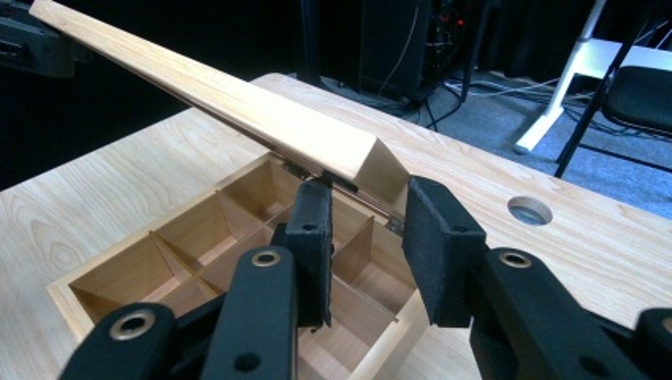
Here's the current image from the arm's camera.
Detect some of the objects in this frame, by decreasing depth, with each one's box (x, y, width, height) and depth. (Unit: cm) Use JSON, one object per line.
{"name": "black chair", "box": [555, 0, 117, 177], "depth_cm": 96.1}
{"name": "wooden compartment box", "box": [49, 155, 379, 223], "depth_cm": 34.6}

